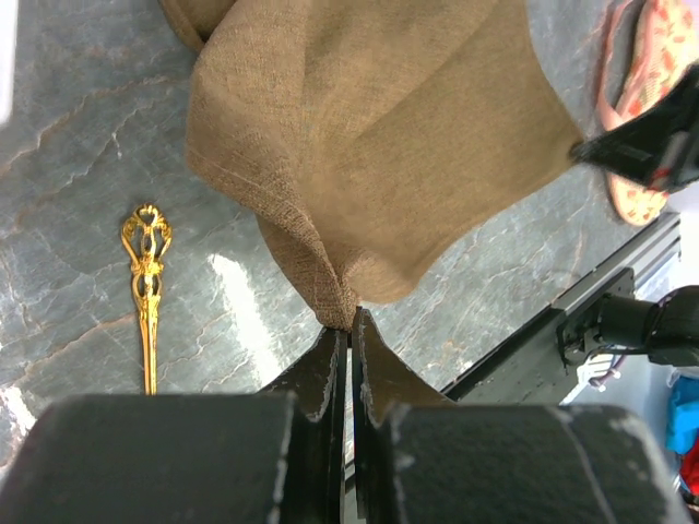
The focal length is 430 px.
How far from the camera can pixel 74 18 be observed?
205 mm

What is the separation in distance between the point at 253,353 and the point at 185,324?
0.164ft

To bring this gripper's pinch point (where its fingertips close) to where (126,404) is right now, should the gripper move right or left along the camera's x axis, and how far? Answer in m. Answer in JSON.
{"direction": "left", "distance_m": 0.016}

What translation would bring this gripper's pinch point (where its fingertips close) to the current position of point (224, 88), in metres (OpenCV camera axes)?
(-0.055, -0.094, 0.034)

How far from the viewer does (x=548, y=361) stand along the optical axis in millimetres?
506

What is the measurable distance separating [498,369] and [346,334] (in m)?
0.377

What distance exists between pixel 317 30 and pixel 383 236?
0.488 feet

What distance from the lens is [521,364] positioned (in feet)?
1.551

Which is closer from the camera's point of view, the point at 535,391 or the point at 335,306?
the point at 335,306

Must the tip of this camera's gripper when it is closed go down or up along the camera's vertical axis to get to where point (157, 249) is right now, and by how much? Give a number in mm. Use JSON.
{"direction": "up", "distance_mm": 26}

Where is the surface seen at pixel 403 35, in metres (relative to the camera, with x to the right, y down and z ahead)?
(0.035, -0.167, 0.311)

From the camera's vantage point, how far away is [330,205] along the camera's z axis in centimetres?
29.7

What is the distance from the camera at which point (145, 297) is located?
0.771ft

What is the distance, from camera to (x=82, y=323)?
0.726 feet

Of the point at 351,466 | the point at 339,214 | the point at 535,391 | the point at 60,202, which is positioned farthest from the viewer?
the point at 535,391

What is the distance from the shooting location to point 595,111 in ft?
1.689

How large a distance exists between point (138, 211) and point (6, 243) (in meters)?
0.059

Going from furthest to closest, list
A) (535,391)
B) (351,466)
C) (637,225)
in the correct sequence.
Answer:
1. (637,225)
2. (535,391)
3. (351,466)

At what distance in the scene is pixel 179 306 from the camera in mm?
250

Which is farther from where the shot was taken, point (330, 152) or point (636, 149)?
point (636, 149)

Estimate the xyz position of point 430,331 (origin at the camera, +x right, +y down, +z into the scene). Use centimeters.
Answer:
(6.7, 6.0, 38.1)

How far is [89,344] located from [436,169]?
0.274 m

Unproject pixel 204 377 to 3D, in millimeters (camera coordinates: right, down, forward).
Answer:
(-93, 70, 264)

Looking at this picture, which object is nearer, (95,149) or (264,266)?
(95,149)

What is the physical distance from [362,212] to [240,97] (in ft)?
0.484

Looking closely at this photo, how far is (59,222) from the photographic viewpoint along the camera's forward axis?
210 millimetres

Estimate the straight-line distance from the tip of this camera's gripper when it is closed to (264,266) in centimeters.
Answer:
14.3
